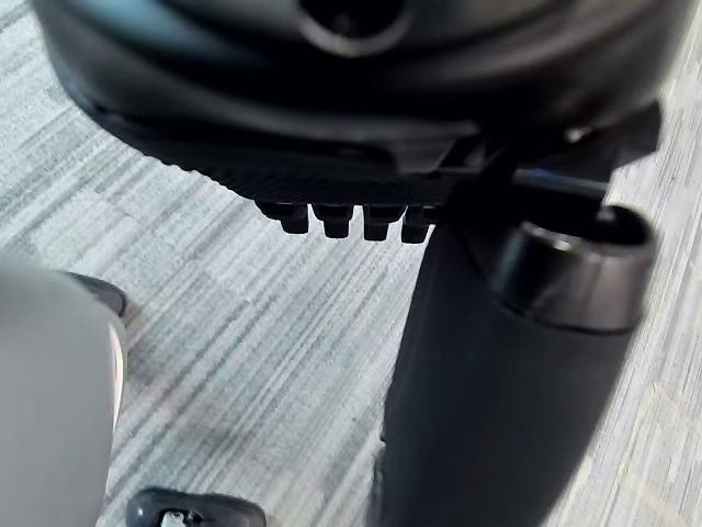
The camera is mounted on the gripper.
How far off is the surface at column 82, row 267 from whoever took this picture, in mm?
442 mm from the camera.
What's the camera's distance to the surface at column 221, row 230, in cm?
Estimated at 50.4 cm.
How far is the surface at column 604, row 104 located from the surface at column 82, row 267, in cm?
I get 57.3 cm.
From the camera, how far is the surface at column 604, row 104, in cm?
It's roughly 4.5 cm from the lens.
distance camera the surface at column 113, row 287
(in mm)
Somewhere near 443 mm.
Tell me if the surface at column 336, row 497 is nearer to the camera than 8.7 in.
No.
